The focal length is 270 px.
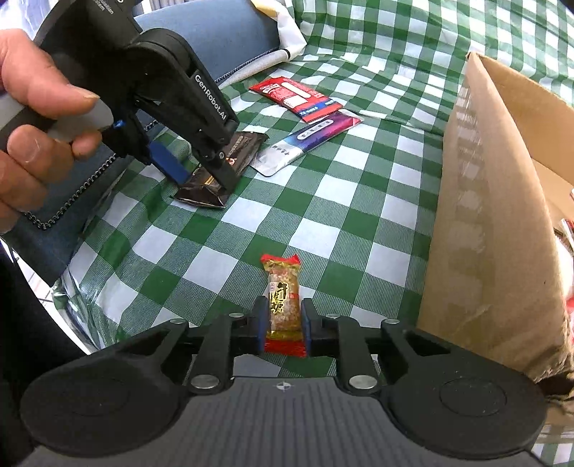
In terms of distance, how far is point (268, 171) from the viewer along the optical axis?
0.260 metres

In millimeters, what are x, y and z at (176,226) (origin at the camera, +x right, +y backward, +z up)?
(-96, -225, 13)

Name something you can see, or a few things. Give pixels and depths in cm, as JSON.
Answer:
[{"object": "small gold-and-red candy", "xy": [283, 295], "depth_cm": 14.5}, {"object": "brown bar", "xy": [240, 151], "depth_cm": 25.6}, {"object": "cardboard box", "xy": [495, 215], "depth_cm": 9.4}]

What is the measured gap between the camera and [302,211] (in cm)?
23.2

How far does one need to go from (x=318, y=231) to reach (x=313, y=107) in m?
0.198

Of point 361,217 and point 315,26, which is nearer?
point 361,217

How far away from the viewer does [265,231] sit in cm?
22.0

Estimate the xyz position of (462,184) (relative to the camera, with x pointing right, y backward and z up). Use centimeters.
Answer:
(12.9, -16.1, 4.2)

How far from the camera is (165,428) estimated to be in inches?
1.53

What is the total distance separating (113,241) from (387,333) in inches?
8.43

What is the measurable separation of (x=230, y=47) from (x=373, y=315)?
41.8cm

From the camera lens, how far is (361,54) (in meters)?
0.441

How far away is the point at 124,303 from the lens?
0.182 metres

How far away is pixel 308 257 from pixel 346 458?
0.174 metres

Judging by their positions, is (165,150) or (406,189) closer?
(165,150)

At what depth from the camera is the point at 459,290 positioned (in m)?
0.115

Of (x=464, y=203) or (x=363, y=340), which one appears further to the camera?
(x=464, y=203)

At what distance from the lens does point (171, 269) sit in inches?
7.89
